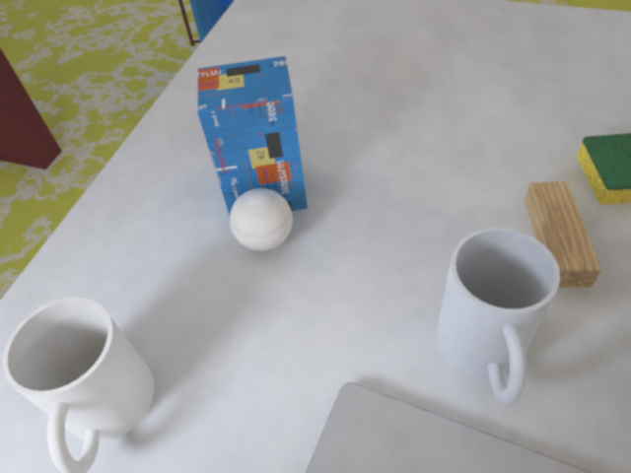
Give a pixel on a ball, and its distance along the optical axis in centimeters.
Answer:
(260, 219), 46.5 centimeters

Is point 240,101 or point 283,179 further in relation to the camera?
point 283,179

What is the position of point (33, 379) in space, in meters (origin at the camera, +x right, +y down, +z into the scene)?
(-0.199, 0.101, 0.381)

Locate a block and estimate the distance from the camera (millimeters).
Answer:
(562, 232), 462 millimeters

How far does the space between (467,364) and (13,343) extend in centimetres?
32.0

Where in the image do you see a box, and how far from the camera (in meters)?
[251,129], 0.449 meters

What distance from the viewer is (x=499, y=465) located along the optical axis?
1.193 feet

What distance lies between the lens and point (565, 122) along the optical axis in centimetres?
58.5

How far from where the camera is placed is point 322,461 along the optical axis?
14.72 inches

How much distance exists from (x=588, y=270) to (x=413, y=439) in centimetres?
20.0

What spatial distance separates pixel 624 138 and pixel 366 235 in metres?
0.27

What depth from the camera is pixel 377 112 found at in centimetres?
61.9

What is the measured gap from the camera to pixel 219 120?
0.44 meters

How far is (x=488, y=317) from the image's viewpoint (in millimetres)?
346

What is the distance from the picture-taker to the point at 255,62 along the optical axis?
464 millimetres

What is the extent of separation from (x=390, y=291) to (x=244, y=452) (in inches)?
7.00

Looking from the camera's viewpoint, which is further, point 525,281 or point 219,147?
point 219,147

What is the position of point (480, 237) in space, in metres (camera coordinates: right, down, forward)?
(0.116, 0.001, 0.380)

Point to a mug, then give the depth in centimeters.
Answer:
[484, 327], 35.7 centimeters

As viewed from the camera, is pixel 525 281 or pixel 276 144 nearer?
pixel 525 281

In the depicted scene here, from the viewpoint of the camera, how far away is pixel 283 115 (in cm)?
44.3
